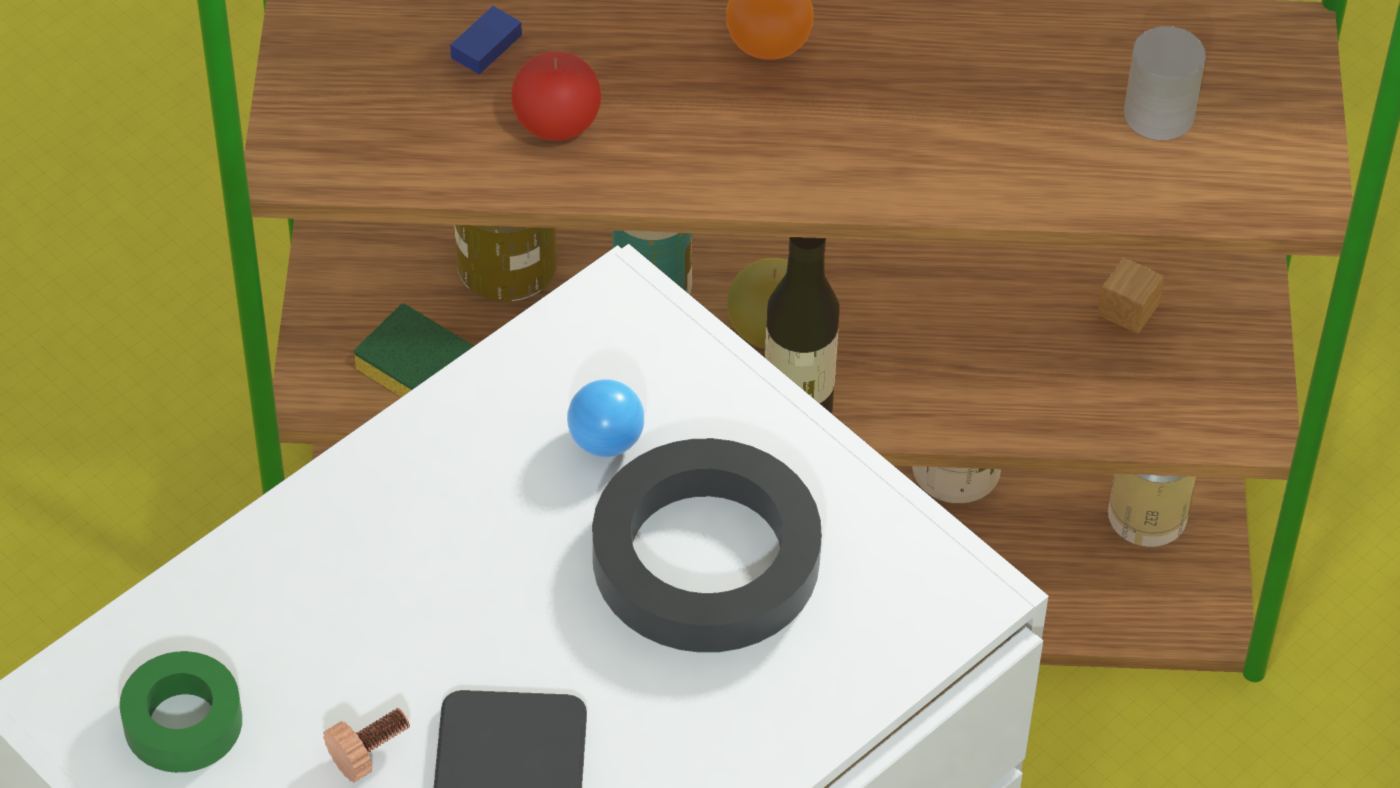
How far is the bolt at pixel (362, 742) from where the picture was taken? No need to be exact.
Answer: about 1.8 metres
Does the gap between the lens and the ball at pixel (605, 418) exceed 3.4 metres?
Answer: no
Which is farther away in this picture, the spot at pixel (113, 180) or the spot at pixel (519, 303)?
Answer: the spot at pixel (113, 180)
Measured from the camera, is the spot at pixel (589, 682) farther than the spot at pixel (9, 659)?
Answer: no
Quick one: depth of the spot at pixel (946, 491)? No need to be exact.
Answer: about 3.5 metres
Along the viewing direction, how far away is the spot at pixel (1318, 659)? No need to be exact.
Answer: about 3.5 metres
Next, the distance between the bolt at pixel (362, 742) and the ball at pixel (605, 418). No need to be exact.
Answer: about 0.2 metres
